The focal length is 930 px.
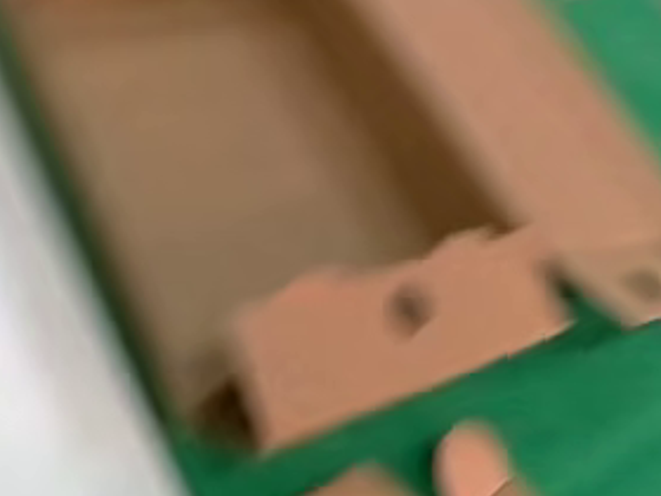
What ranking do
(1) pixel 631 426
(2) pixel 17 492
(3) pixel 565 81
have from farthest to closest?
(3) pixel 565 81 → (1) pixel 631 426 → (2) pixel 17 492

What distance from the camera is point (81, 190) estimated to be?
1.266ft

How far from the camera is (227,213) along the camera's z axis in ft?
1.439

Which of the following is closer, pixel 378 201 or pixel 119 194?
pixel 119 194

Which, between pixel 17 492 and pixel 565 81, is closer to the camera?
pixel 17 492

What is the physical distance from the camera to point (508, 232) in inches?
18.10

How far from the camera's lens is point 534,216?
0.467 metres

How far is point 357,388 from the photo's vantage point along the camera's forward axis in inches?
13.87

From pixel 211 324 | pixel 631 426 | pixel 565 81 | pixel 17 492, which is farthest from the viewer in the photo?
pixel 565 81

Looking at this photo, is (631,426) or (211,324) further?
(631,426)

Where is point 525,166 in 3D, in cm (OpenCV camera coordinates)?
(10.4, -4.4, 50.1)

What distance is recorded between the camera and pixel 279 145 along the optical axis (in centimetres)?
48.2

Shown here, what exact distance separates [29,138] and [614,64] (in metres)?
0.439

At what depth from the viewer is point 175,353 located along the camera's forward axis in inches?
13.76

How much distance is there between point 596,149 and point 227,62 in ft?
0.830

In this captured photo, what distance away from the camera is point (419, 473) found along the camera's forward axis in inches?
16.39

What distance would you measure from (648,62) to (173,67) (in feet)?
1.272

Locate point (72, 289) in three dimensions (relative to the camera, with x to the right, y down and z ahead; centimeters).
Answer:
(-10.6, 1.7, 37.6)

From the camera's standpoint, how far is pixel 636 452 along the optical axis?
0.481 m

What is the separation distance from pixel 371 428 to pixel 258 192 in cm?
12.6

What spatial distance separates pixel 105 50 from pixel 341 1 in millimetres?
134

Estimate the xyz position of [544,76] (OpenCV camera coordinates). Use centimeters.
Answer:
(14.3, -11.6, 62.5)

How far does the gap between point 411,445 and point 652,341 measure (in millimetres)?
183
